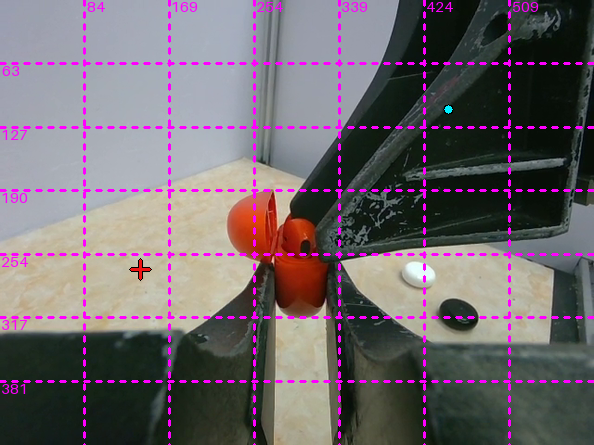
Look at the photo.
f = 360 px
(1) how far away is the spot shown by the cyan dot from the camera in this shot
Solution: It's roughly 10.5 centimeters from the lens.
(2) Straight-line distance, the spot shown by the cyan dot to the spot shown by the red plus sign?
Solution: Estimated: 49.0 centimeters.
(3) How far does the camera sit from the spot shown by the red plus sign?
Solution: About 50.4 centimeters from the camera.
